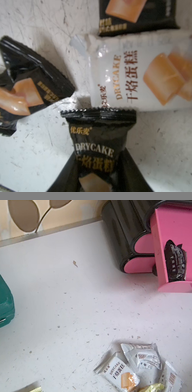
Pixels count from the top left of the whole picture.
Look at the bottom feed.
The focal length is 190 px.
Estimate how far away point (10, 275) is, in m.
0.406
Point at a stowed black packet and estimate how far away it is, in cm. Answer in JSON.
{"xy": [176, 261], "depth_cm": 33.9}
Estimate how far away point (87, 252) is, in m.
0.491
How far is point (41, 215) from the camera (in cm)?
48.0
